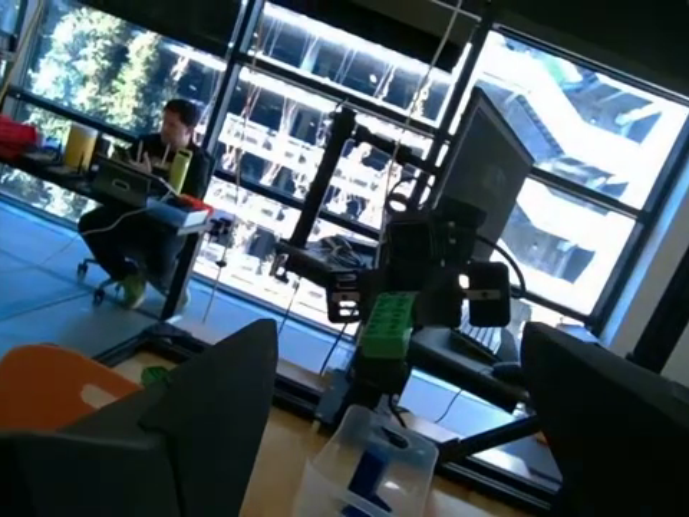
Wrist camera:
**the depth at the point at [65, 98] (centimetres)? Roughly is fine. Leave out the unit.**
365

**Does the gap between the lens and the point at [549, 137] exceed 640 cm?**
nope

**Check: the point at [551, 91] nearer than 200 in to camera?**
yep

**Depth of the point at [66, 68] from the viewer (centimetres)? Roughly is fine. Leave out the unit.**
362

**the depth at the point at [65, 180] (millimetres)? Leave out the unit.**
2163

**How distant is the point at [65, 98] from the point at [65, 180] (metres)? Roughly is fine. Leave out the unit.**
1.94

